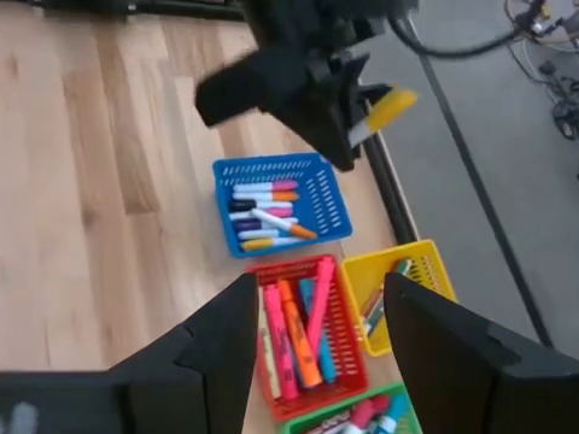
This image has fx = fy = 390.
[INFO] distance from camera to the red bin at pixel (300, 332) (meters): 0.43
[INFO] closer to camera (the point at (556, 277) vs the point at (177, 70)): point at (177, 70)
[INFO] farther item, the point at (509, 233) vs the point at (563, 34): point at (563, 34)
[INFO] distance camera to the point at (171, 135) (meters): 0.49
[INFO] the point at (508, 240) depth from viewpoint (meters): 1.99
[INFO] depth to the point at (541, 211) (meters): 2.19
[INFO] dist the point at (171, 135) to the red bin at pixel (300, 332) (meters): 0.28
